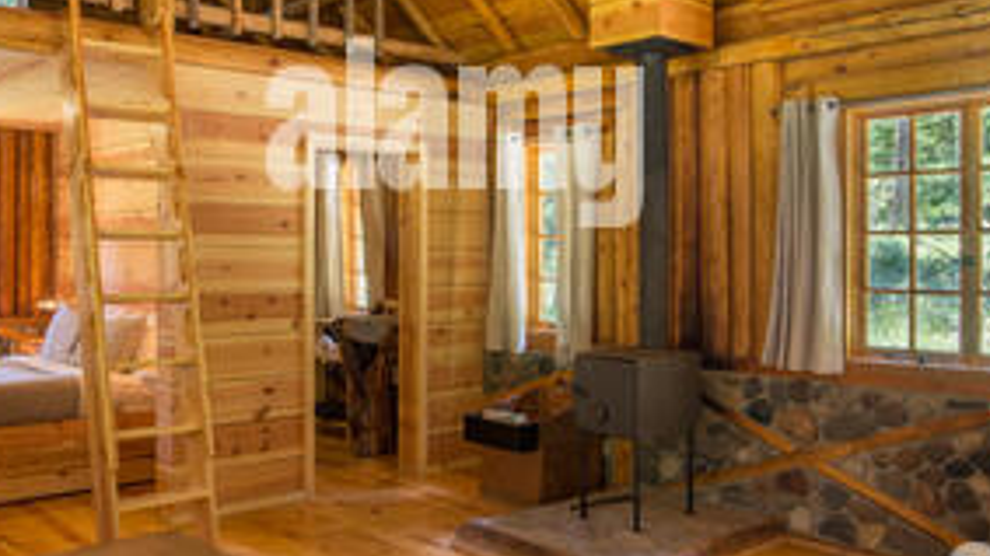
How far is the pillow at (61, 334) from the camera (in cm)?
648.0
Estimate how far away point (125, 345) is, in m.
6.14
